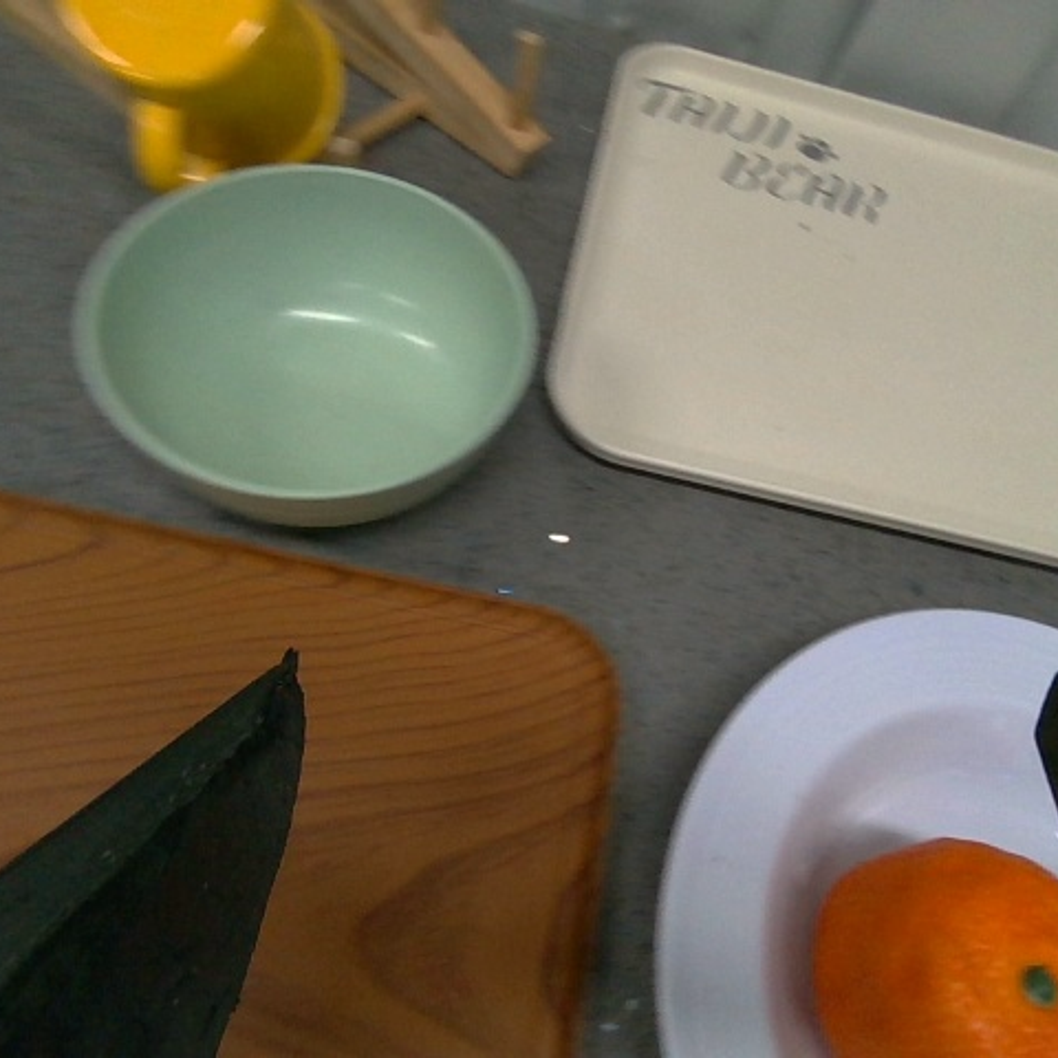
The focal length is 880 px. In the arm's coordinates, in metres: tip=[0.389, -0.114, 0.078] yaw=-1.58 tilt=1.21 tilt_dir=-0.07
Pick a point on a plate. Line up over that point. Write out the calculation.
Plate: pixel (871, 730)
Spot straight below the gripper: (498, 1009)
Gap right in the picture: about 0.110 m
Gap up in the picture: about 0.079 m
Picture right, in the arm's axes = (cos(yaw), sin(yaw)) = (cos(-1.58), sin(-1.58)) = (-0.009, -1.000)
Picture up, in the arm's axes = (-sin(yaw), cos(yaw)) = (1.000, -0.009)
Move = gap right * picture right + gap up * picture up = 0.110 * (-0.009, -1.000) + 0.079 * (1.000, -0.009) = (0.078, -0.111) m
Target = tip + move = (0.389, -0.114) + (0.078, -0.111) = (0.467, -0.225) m
Length of the move = sqrt(0.078^2 + (-0.111)^2) = 0.136 m
Lined up already (within 0.02 m)? 0.136 >= 0.02, so no
